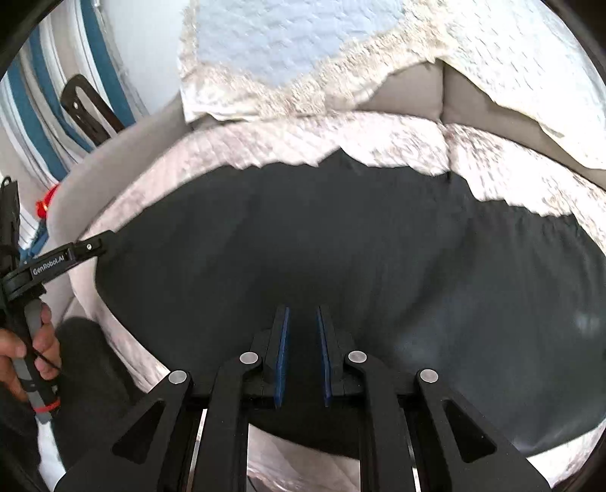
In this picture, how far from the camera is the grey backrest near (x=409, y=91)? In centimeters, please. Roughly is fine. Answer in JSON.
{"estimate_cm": 37}
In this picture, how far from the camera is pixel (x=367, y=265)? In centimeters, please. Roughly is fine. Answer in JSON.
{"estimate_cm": 20}
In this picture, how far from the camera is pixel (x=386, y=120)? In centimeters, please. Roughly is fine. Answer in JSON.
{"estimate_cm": 41}
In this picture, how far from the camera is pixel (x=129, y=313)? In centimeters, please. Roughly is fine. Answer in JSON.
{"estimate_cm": 20}
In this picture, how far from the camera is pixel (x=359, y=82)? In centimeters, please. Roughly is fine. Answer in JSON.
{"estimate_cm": 38}
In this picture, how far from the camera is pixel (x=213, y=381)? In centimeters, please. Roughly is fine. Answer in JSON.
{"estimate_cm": 7}
